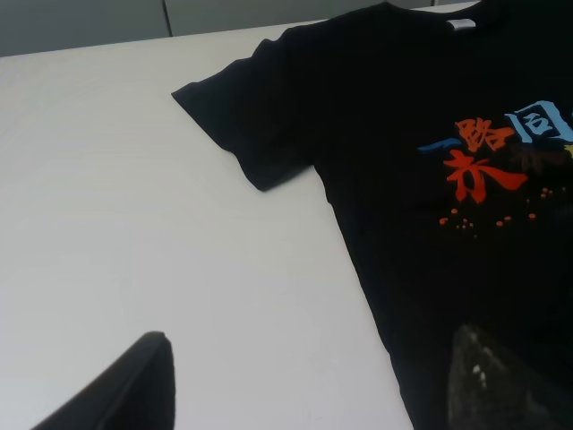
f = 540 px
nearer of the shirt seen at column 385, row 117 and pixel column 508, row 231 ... pixel column 508, row 231
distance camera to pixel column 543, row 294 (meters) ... 0.432
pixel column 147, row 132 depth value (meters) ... 0.563
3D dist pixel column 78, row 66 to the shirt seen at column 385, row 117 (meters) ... 0.358
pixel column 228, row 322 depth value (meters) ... 0.425
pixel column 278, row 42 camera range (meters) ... 0.645
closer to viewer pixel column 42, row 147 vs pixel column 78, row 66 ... pixel column 42, row 147
